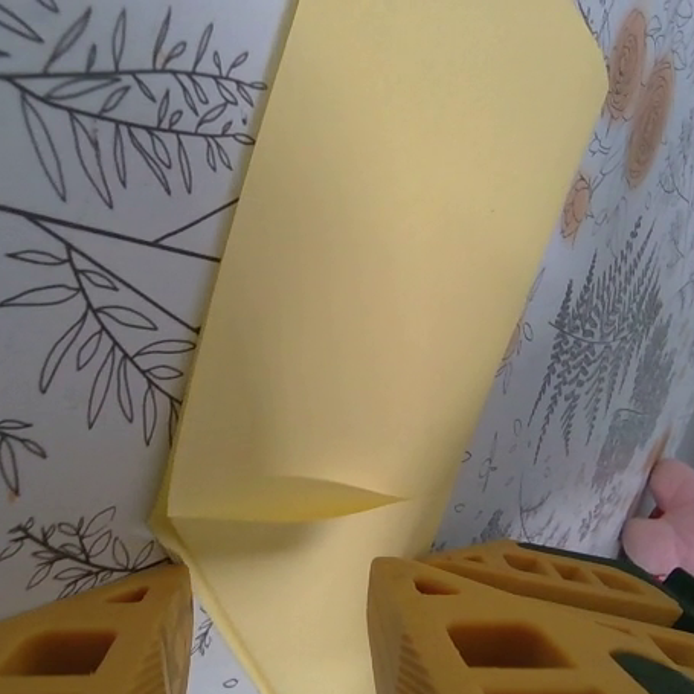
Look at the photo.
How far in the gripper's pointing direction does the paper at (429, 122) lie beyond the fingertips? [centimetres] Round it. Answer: 4 cm.
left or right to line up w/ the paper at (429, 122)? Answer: Right.
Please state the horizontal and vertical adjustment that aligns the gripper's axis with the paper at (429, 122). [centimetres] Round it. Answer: Right: 3 cm; up: 7 cm.
